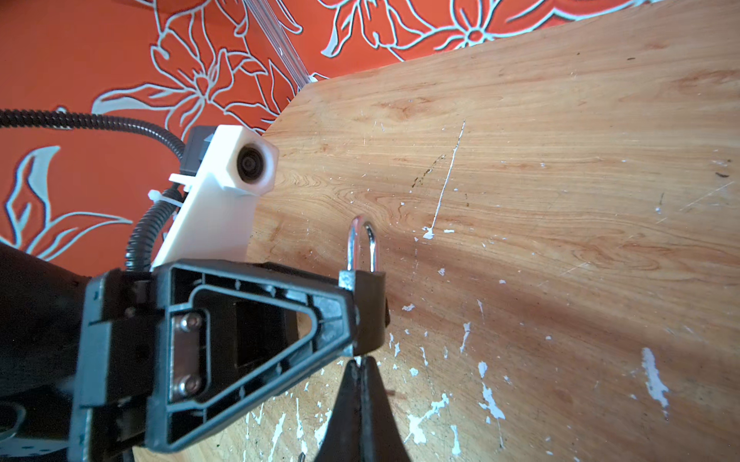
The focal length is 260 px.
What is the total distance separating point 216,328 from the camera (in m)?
0.11

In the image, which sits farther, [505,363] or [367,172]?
[367,172]

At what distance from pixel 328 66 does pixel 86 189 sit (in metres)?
0.60

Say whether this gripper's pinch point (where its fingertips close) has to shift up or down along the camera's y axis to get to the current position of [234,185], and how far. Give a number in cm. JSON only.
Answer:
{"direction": "up", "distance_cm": 6.9}

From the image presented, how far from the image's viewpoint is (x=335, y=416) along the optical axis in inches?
2.64

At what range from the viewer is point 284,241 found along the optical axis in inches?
15.14

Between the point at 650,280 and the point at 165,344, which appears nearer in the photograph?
the point at 165,344

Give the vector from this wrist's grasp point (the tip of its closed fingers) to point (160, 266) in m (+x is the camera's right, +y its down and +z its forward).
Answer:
(-0.088, -0.032, 0.021)

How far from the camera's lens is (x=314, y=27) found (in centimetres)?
64.2

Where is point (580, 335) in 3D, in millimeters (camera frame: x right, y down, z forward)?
(148, 71, 174)

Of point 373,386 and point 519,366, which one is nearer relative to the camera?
point 373,386

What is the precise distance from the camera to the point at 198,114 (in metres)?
0.63

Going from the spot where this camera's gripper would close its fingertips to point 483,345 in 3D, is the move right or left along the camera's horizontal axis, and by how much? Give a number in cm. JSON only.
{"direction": "right", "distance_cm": 9.4}

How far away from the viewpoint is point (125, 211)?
558 mm

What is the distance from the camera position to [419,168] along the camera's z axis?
0.34 m

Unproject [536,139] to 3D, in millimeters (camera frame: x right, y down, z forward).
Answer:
(189, -84, 279)

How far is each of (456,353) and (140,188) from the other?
0.69 meters

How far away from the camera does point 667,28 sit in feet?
0.92

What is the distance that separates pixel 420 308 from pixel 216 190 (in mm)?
185

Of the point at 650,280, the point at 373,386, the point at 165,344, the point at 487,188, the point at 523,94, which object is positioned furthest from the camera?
the point at 523,94

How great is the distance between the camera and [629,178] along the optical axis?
21.5 centimetres

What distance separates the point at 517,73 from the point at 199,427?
46.0cm

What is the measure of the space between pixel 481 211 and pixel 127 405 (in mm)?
277

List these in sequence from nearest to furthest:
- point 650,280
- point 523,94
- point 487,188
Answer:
point 650,280 < point 487,188 < point 523,94

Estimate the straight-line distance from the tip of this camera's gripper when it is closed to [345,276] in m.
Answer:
0.03

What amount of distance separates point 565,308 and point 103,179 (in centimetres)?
76.3

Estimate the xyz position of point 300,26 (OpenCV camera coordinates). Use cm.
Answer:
(-15.3, -47.0, 66.3)
